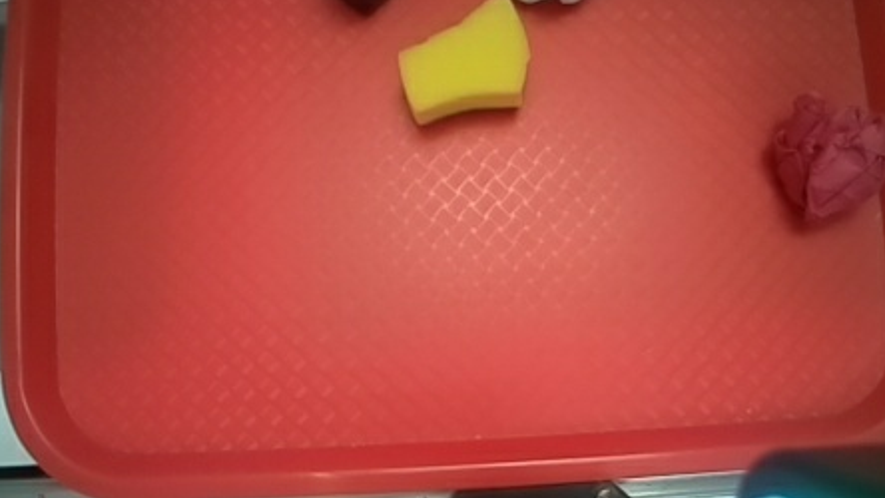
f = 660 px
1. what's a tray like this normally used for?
It's normally used for carrying or holding items, such as food and dishes.
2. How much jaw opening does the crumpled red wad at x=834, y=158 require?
about 48 millimetres
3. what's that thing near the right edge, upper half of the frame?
a crumpled pinkish-red wad
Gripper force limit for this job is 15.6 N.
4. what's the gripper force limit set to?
15.6 N
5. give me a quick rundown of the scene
A red tray with a woven-pattern texture fills most of the view. A yellow foam piece sits near the top and a crumpled pinkish-red wad is by the right edge. Parts of a dark object and a whitish one show at the top edge, and a blurry dark teal shape is in the bottom right corner.
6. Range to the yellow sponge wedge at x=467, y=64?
about 264 millimetres
